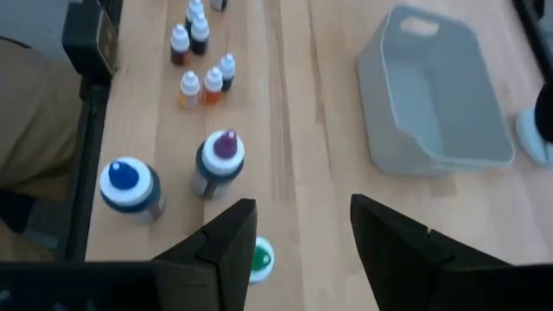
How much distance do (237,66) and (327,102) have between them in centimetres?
11.9

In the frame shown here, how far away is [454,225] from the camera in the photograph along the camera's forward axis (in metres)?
0.365

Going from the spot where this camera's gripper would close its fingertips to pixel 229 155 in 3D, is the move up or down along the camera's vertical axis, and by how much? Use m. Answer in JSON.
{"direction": "up", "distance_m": 0.020}

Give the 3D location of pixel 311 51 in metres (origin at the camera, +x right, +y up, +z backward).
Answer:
(0.045, 0.141, -0.374)

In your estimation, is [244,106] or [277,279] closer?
[277,279]

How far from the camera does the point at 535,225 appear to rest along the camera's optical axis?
42.1 centimetres

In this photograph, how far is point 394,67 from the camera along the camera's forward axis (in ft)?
1.359

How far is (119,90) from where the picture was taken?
27.1 cm

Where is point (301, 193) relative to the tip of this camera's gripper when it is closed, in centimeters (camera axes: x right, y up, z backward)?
(1.6, -2.1, -19.5)

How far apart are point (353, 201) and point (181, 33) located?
0.241 metres

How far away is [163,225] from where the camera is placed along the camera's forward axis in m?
0.248

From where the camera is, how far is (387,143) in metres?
0.308

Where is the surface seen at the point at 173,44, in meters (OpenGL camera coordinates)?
(-0.102, 0.111, -0.274)

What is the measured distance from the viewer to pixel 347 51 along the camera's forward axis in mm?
398

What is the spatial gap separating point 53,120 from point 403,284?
1.619 feet

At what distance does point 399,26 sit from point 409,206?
0.226 metres

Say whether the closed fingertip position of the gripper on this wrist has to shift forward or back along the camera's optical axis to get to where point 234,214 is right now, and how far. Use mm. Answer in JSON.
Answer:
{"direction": "back", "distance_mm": 22}

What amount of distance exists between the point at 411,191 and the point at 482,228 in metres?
0.123

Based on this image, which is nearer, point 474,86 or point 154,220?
point 154,220

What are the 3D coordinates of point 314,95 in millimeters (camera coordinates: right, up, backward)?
(46, 78, -352)

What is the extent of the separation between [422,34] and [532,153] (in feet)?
0.898

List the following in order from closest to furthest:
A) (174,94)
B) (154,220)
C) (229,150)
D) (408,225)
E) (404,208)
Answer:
1. (408,225)
2. (229,150)
3. (154,220)
4. (174,94)
5. (404,208)

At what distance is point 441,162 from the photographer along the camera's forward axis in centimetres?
28.2

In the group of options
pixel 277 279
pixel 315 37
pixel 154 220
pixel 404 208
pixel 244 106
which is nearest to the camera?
pixel 154 220

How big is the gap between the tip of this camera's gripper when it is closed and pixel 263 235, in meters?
0.178

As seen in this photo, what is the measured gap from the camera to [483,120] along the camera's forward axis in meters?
0.340

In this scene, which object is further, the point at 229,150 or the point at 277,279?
the point at 277,279
